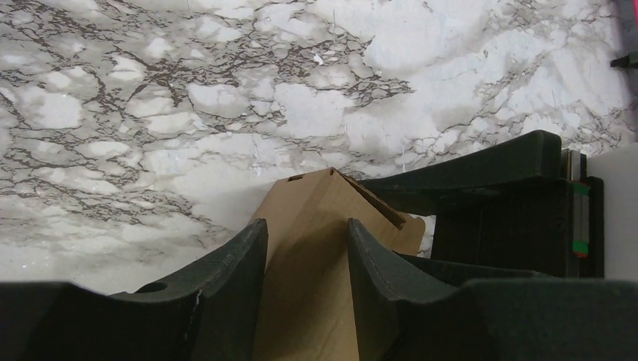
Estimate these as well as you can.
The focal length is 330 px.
from the fingertips, is the box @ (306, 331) under 8cm away
(A) Yes (B) No
A
